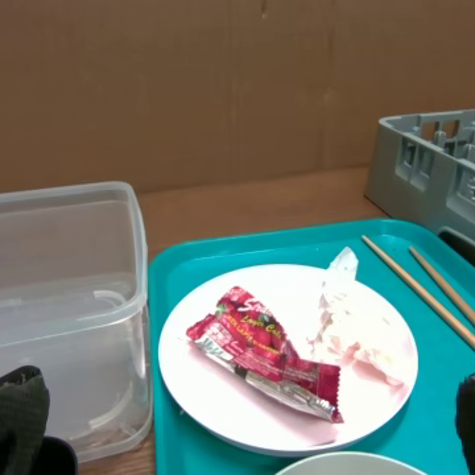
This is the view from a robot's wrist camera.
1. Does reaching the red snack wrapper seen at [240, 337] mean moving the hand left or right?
Left
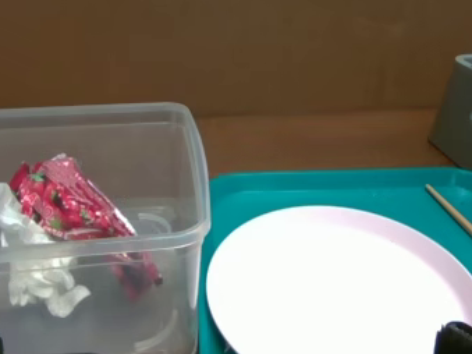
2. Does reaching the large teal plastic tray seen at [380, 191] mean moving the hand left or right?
Right
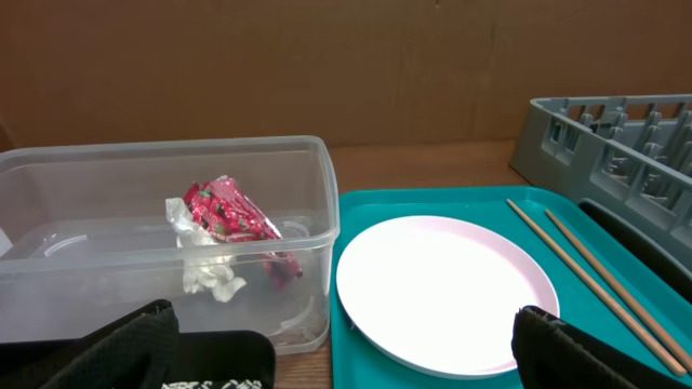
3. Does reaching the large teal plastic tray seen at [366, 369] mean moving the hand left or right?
Right
